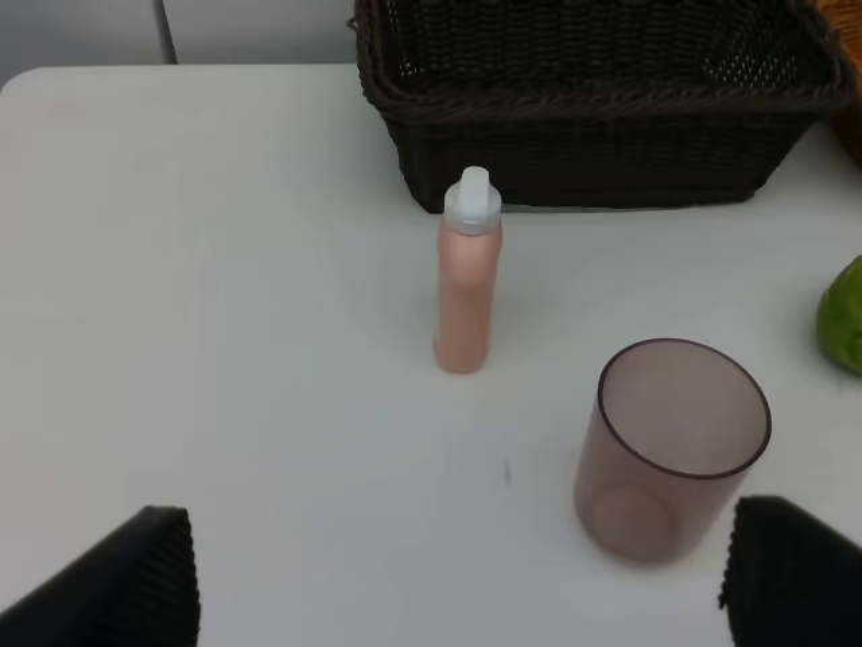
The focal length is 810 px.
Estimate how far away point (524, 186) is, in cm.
53.8
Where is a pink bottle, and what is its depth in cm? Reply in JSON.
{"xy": [472, 229], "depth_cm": 39.7}
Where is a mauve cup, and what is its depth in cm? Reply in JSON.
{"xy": [680, 425], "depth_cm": 39.2}
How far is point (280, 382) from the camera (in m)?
0.463
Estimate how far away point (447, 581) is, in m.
0.394
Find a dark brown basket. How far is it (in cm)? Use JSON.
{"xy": [587, 101], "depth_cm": 47.1}
